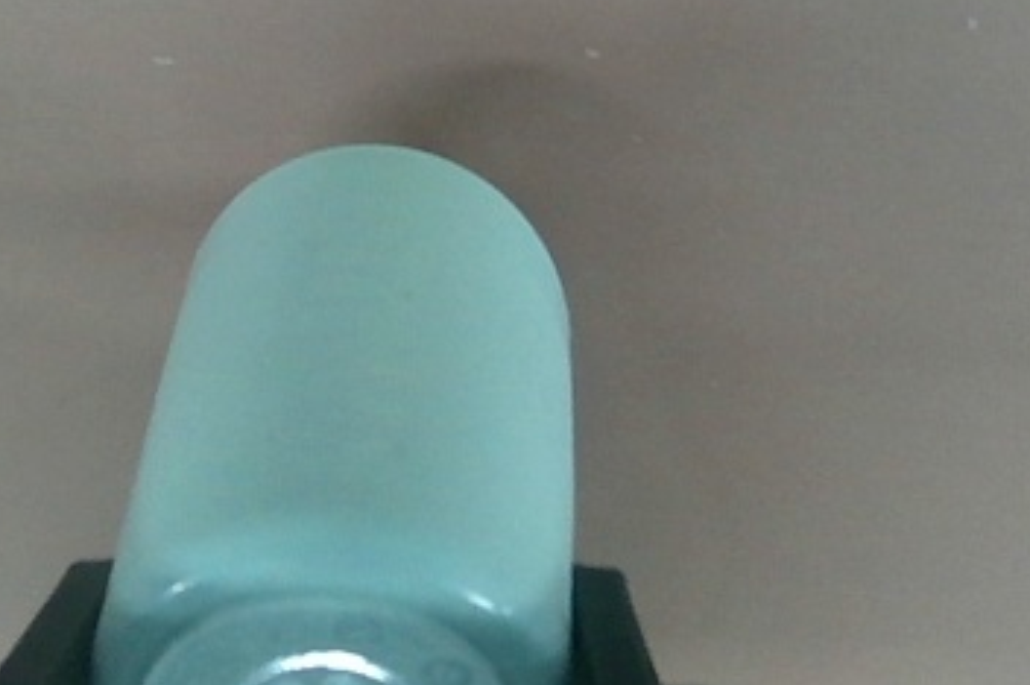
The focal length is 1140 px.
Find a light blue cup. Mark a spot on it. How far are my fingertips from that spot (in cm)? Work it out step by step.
Where the fingertips would meet: at (354, 622), depth: about 16.4 cm
Light blue cup: at (335, 636), depth: about 12.3 cm
Forward = object depth - fingertip depth = 12.3 - 16.4 = -4.1 cm
Right of the fingertips: about 0.1 cm
Down from the fingertips: about -1.3 cm
Total distance = sqrt(forward^2 + right^2 + down^2) = sqrt((-4.1)^2 + 0.1^2 + (-1.3)^2) = 4.3 cm
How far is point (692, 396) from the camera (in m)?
0.33
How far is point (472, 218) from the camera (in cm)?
18.6
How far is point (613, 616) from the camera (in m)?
0.14
